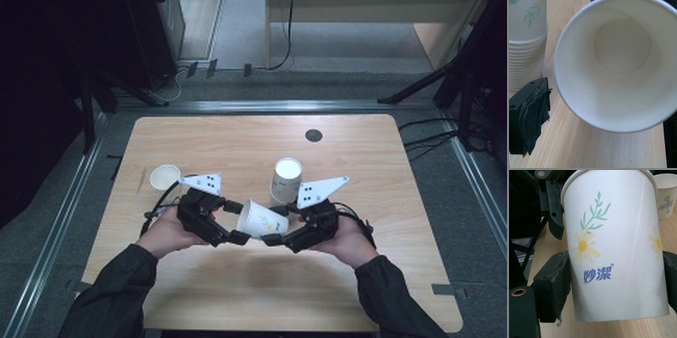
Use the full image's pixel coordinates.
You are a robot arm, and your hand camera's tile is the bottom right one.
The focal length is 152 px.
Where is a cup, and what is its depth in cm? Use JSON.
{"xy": [616, 245], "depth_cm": 7.2}
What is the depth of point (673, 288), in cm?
7.8
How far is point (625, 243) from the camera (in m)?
0.072
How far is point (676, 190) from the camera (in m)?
0.302
